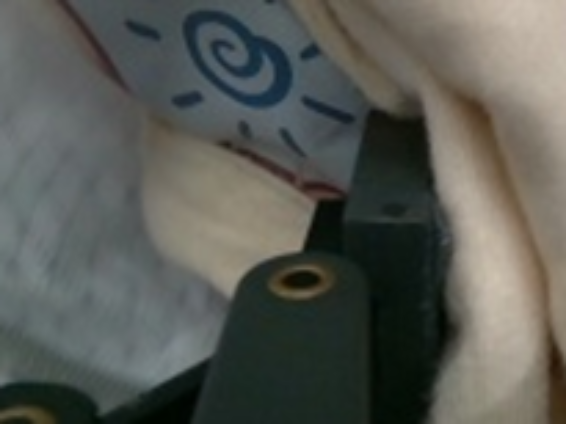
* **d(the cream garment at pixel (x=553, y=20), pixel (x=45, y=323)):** 4.3 inches
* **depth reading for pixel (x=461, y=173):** 3.2 inches
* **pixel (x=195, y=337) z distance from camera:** 6.0 inches
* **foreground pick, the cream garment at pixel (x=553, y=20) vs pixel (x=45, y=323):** the cream garment at pixel (x=553, y=20)
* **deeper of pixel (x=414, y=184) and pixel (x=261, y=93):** pixel (x=261, y=93)
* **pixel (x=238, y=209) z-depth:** 5.5 inches
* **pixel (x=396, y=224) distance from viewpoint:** 3.0 inches
